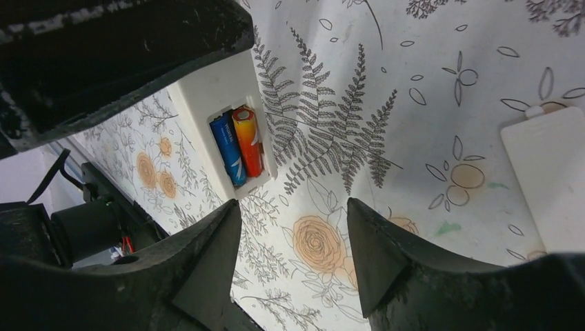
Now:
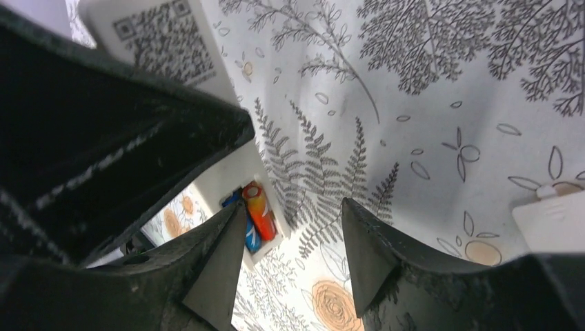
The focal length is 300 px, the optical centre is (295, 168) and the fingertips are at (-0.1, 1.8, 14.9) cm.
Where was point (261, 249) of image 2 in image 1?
[246, 185]
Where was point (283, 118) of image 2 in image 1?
[282, 47]
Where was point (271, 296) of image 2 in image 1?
[249, 236]
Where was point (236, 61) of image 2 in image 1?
out of view
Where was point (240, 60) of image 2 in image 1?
out of view
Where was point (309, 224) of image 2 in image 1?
[298, 158]
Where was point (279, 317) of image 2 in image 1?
[256, 258]
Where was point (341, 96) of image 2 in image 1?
[347, 21]
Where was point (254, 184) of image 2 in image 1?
[245, 107]
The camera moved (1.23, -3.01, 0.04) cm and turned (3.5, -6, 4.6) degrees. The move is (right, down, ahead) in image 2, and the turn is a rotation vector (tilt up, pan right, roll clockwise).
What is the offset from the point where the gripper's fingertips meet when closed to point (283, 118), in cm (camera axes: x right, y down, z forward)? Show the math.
Match in image 1: (282, 47)
Lens distortion: small
With the camera's turn undone = (282, 47) rotated by (-3.5, 6, -4.6) degrees = (305, 68)
Disparity in y = 68 − 118 = -50 px
Pixels from centre = 68 − 168 = -100 px
Depth = (focal length × move down − pixels from centre × move ahead) ÷ disparity = (300 × (-3.01) − (-100) × 0.04) ÷ (-50) = (-903 − (-4)) ÷ (-50) = -899 ÷ (-50) = 18.0 cm
Right of the camera = (x − centre x) × depth ÷ focal length = (283 − 295) × 18.0 ÷ 300 = -0.7 cm
Down from the camera = (y − centre y) × depth ÷ focal length = (118 − 168) × 18.0 ÷ 300 = -3.0 cm
From the fingertips = (right, down, depth) − fingertips = (-0.7, -3.0, 18.0) − (-0.1, 1.8, 14.9) = (-0.6, -4.8, 3.1) cm
Would closing now pinch that exact spot? no
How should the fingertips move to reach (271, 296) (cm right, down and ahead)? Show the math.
Match in image 1: (249, 236)
Lens distortion: small
With the camera's turn undone = (249, 236) rotated by (-3.5, 6, -4.6) degrees = (287, 257)
Disparity in y = 257 − 296 = -39 px
Pixels from centre = 257 − 168 = 89 px
Depth = (focal length × move down − pixels from centre × move ahead) ÷ disparity = (300 × (-3.01) − 89 × 0.04) ÷ (-39) = (-903 − 3.56) ÷ (-39) = -906.56 ÷ (-39) = 23.2 cm
Right of the camera = (x − centre x) × depth ÷ focal length = (271 − 295) × 23.2 ÷ 300 = -1.9 cm
Down from the camera = (y − centre y) × depth ÷ focal length = (296 − 168) × 23.2 ÷ 300 = 9.9 cm
From the fingertips = (right, down, depth) − fingertips = (-1.9, 9.9, 23.2) − (-0.1, 1.8, 14.9) = (-1.8, 8.1, 8.3) cm
Would closing now pinch that exact spot? no
